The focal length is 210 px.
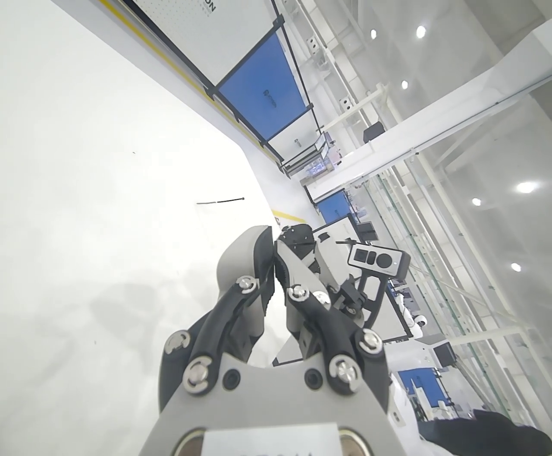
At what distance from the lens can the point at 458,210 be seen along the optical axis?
12.819ft

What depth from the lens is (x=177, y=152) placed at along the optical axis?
355 millimetres

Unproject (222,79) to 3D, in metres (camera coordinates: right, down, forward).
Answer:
(-0.467, -1.533, 1.857)

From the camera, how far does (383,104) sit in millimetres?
4136

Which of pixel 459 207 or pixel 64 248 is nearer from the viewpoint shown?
pixel 64 248

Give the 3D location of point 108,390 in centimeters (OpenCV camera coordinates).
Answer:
(-12.8, 11.9, 14.8)

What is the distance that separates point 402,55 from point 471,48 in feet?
4.506

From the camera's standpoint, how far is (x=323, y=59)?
439.7 cm

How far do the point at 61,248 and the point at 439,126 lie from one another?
377.6 cm

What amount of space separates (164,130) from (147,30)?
188.2 centimetres

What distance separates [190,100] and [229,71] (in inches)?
22.02

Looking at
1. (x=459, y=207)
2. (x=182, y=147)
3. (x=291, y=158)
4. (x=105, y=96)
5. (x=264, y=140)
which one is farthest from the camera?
(x=459, y=207)

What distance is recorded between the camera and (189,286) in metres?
0.256

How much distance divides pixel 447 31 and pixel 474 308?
494.5cm

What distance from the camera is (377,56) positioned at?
398.5cm

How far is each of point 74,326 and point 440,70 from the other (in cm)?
475.6

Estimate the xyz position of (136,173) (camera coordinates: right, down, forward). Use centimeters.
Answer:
(-18.0, -8.8, 26.0)

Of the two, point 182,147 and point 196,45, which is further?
point 196,45

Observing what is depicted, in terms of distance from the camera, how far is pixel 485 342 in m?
3.748

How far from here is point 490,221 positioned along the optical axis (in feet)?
10.947

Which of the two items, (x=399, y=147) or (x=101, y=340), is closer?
(x=101, y=340)

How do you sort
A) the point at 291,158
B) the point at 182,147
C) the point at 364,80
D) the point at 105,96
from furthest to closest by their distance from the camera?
1. the point at 364,80
2. the point at 291,158
3. the point at 182,147
4. the point at 105,96

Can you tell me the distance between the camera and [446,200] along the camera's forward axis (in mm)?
3840
